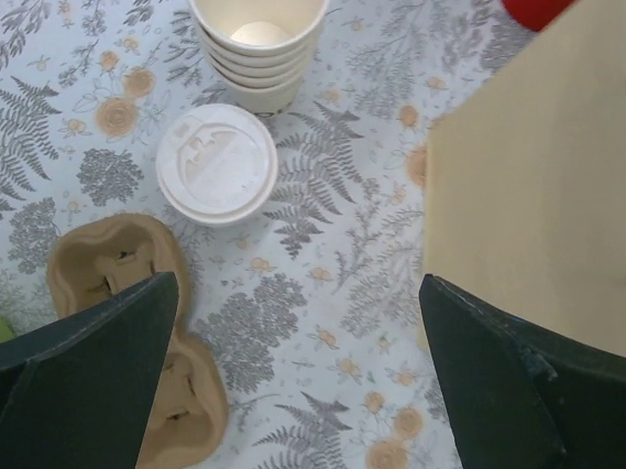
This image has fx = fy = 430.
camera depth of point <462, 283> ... 33.7 cm.
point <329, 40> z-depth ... 43.7 cm.
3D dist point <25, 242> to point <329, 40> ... 36.1 cm.
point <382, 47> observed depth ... 44.0 cm.
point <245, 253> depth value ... 42.1 cm.
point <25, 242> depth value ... 40.7 cm.
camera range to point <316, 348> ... 42.1 cm.
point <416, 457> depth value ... 42.2 cm.
